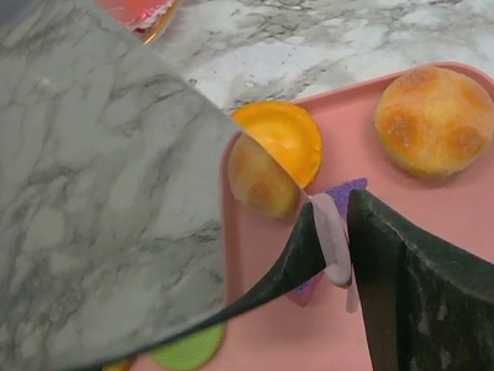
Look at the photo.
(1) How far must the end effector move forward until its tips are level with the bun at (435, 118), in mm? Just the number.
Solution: 96
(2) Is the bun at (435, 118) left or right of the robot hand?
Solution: right
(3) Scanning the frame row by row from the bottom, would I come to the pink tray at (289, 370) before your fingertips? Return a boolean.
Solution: true
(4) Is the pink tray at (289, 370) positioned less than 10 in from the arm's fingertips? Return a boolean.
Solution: true
